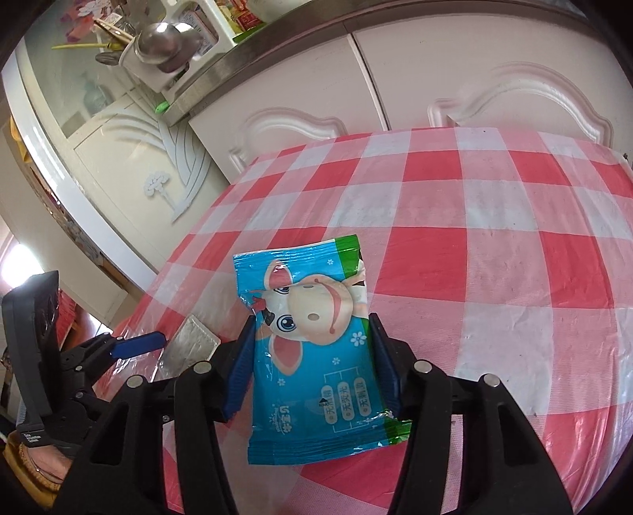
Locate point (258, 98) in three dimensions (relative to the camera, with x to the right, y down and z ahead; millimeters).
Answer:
(-88, -256, 320)

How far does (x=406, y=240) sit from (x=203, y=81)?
0.407 meters

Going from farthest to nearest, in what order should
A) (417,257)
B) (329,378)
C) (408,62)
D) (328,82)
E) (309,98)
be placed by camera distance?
(309,98) > (328,82) > (408,62) > (417,257) > (329,378)

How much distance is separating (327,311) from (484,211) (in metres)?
0.130

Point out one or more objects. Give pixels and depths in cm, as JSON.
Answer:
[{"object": "blue packet", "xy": [313, 337], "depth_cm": 10.7}]

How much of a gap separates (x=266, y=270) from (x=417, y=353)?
8.8cm

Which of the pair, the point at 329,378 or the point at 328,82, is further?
the point at 328,82

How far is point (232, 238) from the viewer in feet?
0.854

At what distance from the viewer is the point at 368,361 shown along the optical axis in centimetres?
9.8

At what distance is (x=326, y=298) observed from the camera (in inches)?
4.50

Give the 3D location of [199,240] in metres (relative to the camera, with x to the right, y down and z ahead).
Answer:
(-0.154, -0.024, 0.301)

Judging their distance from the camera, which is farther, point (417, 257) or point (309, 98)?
point (309, 98)

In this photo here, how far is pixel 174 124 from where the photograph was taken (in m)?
0.421

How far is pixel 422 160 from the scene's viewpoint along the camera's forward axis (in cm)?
20.4

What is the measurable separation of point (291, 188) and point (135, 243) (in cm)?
42.1

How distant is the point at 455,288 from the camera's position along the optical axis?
0.117 metres

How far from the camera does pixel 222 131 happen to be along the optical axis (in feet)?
1.346

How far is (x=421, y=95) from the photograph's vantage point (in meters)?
0.221
